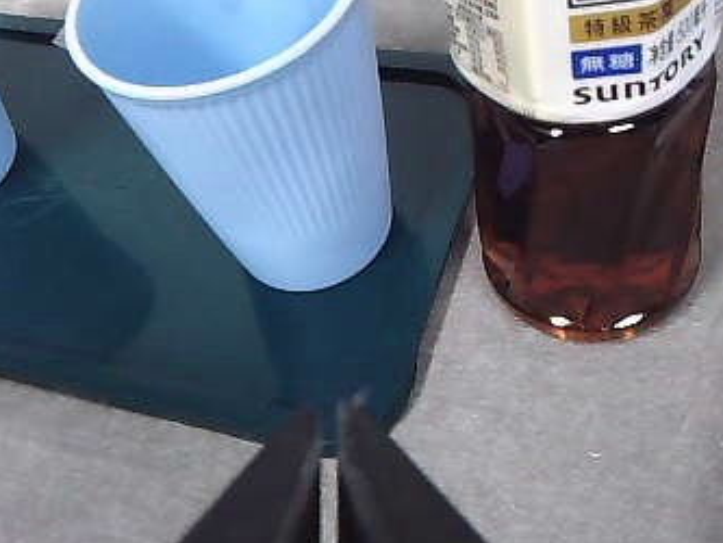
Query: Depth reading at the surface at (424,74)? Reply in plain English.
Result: About 14.4 in.
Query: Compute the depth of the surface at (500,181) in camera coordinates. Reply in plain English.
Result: I'd say 10.1 in.
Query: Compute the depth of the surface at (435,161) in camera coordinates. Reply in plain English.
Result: 13.5 in or so.
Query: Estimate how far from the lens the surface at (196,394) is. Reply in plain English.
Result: 12.0 in or so.
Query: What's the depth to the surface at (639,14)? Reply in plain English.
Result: About 7.6 in from the camera.
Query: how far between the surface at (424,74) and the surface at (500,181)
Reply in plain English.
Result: About 4.7 in.
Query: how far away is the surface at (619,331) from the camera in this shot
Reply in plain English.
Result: The depth is 11.5 in.
